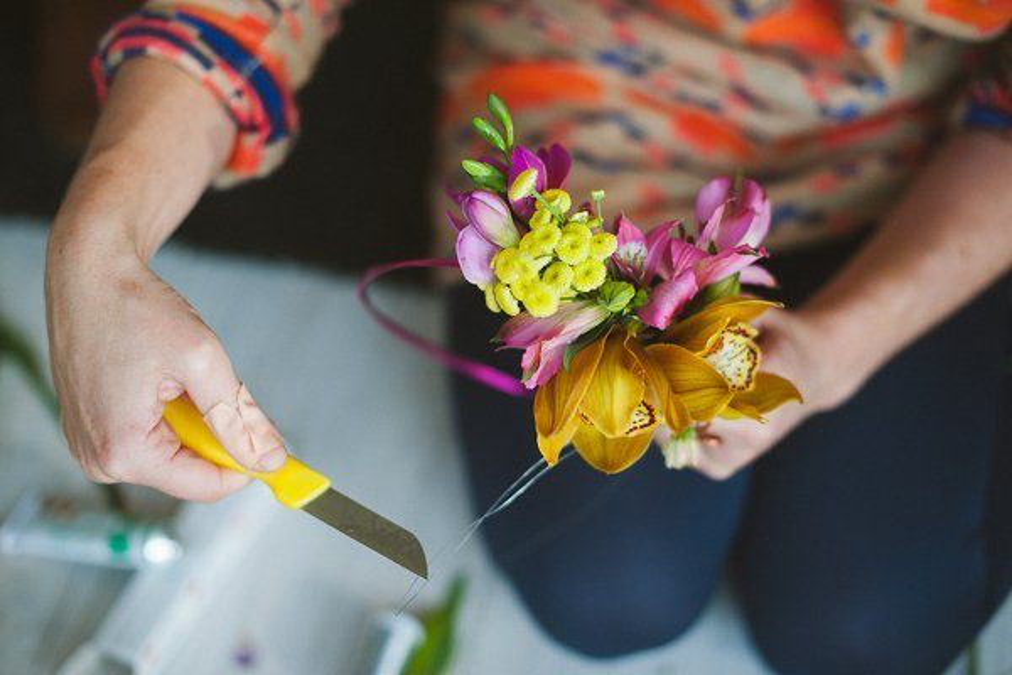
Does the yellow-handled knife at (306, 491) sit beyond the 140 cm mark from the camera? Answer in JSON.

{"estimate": false}

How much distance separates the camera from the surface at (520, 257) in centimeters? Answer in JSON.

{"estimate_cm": 69.9}

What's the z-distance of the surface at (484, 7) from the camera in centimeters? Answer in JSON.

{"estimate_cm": 114.0}

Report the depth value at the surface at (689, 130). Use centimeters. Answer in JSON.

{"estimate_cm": 109.4}

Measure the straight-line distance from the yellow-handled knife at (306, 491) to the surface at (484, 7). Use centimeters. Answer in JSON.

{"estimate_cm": 47.3}

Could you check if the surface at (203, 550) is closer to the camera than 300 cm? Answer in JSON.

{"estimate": true}

